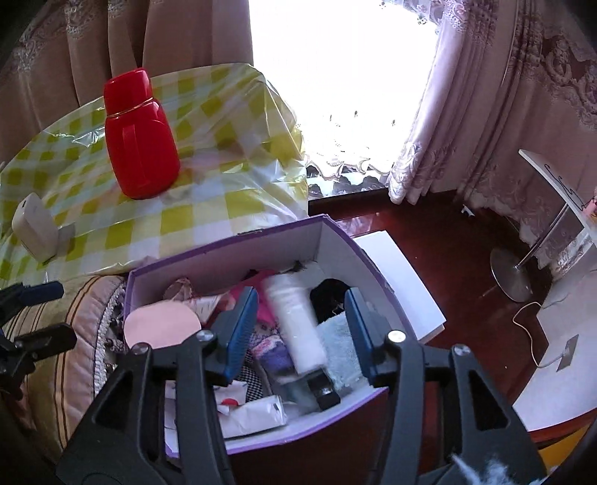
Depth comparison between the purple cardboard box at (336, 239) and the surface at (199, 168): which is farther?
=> The surface at (199, 168)
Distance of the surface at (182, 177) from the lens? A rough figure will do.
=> 39cm
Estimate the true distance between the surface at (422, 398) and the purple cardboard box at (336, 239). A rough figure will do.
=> 29cm
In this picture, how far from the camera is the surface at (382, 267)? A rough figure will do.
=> 43cm
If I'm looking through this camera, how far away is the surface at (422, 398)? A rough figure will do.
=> 5cm
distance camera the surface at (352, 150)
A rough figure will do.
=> 118cm
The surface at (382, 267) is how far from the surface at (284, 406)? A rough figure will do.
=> 31cm
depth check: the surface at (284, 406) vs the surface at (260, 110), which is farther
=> The surface at (260, 110)
